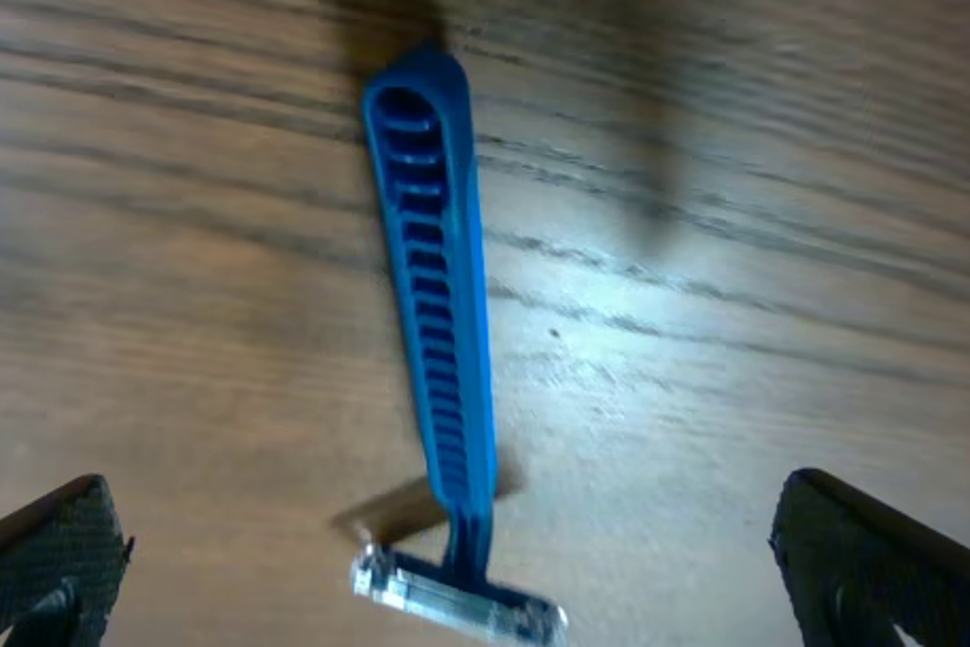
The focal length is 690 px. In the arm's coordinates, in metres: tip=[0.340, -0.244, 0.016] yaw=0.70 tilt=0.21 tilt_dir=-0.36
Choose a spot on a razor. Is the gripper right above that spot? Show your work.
Razor: at (419, 113)
Going straight down, the gripper lands at: (441, 417)
Gap right in the image ~ -0.002 m
Gap up in the image ~ 0.052 m
Image right, in the arm's axes = (cos(yaw), sin(yaw)) = (cos(0.70), sin(0.70)) = (0.765, 0.644)
Image up, in the arm's axes = (-sin(yaw), cos(yaw)) = (-0.644, 0.765)
Move = gap right * image right + gap up * image up = -0.002 * (0.765, 0.644) + 0.052 * (-0.644, 0.765) = (-0.035, 0.038) m
Target = tip + move = (0.340, -0.244) + (-0.035, 0.038) = (0.305, -0.206) m
Length of the move = sqrt((-0.035)**2 + 0.038**2) = 0.052 m
Lined up (within 0.02 m)? 0.052 >= 0.02, so no
